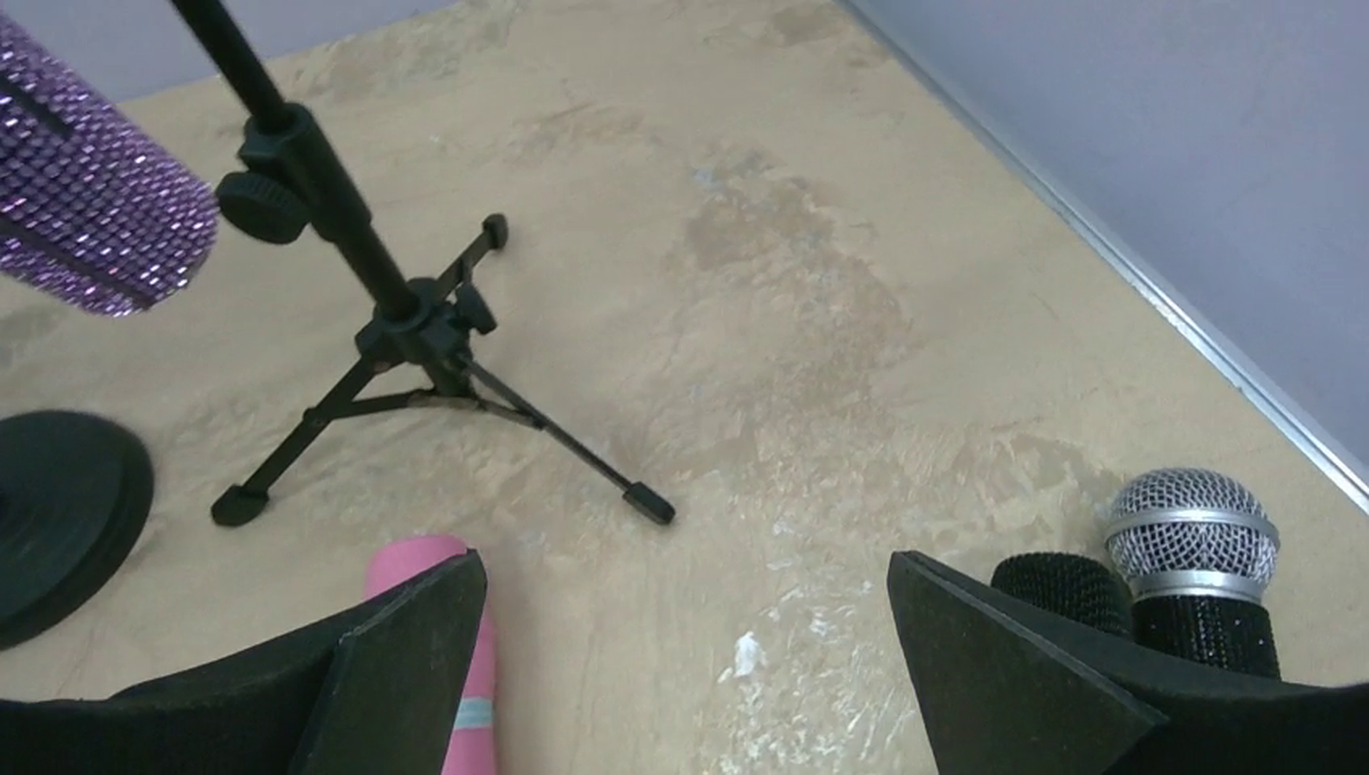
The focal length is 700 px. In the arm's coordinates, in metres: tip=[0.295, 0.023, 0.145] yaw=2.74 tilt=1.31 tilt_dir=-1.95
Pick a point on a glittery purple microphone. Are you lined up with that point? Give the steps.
Glittery purple microphone: pixel (107, 210)
Going straight down, the gripper lands at: (721, 689)
Gap right in the image ≈ -0.104 m
Gap up in the image ≈ 0.053 m
Image right, in the arm's axes = (cos(yaw), sin(yaw)) = (cos(2.74), sin(2.74)) = (-0.920, 0.391)
Image up, in the arm's axes = (-sin(yaw), cos(yaw)) = (-0.391, -0.920)
Move = gap right × image right + gap up × image up = -0.104 × (-0.920, 0.391) + 0.053 × (-0.391, -0.920) = (0.075, -0.089) m
New position = tip + move = (0.295, 0.023) + (0.075, -0.089) = (0.370, -0.066) m
Distance to move = √(0.075² + (-0.089)²) = 0.116 m
Lined up (within 0.02 m)? 0.116 ≥ 0.02, so no
